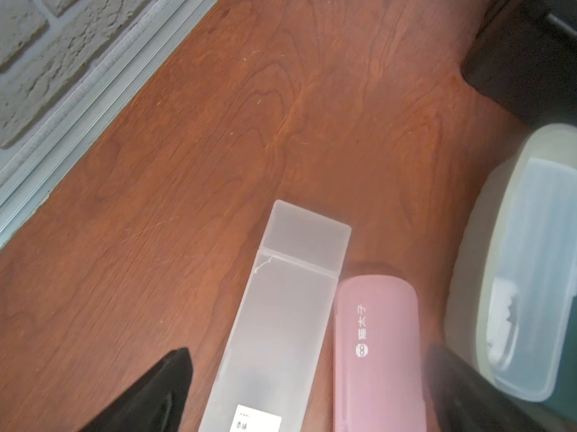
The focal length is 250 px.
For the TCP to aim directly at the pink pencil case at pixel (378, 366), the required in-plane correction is 56 mm right and 116 mm down.
